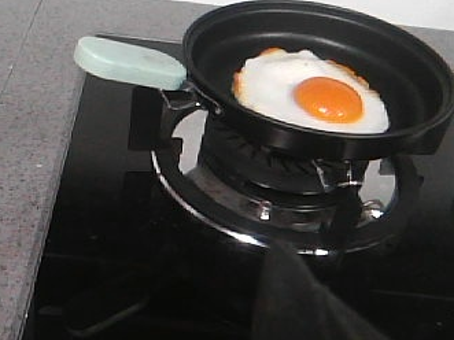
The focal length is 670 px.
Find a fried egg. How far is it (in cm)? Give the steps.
Position in the image: (302, 89)
Opposite edges: (234, 72), (384, 106)
Span in pixels = sqrt((384 - 234)^2 + (106 - 72)^2) = 154 px
Real span: about 9.3 cm
Distance from the camera = focal length * real span / span in pixels = 670 * 9.3 / 154 = 40.5 cm
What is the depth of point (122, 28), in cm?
63.2
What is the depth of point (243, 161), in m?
0.422
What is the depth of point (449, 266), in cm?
40.6
